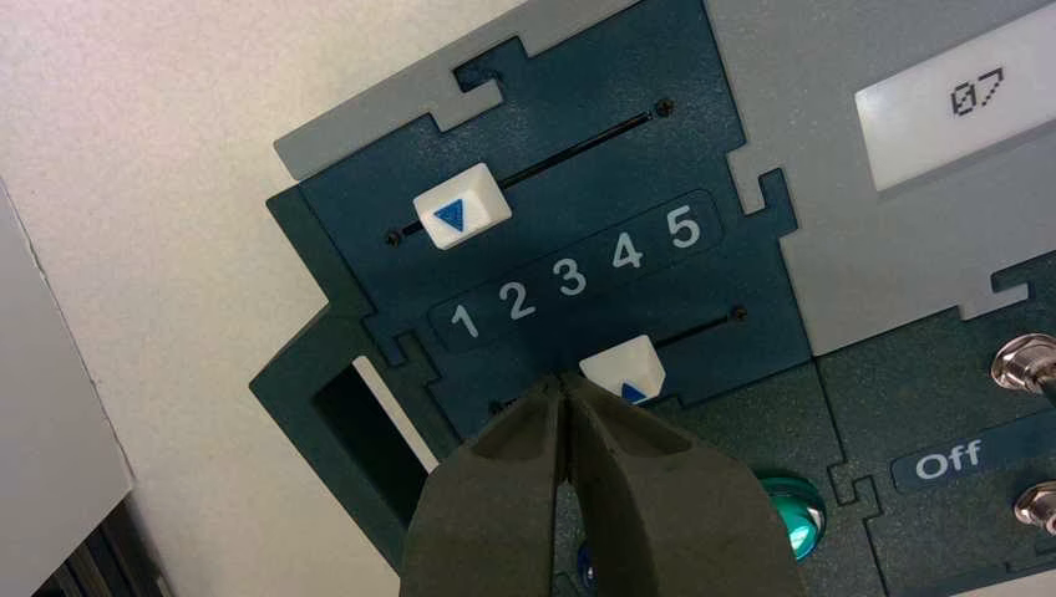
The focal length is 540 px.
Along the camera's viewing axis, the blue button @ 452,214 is 116mm out.
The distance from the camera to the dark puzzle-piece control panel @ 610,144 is 124mm.
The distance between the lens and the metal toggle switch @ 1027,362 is 138mm.
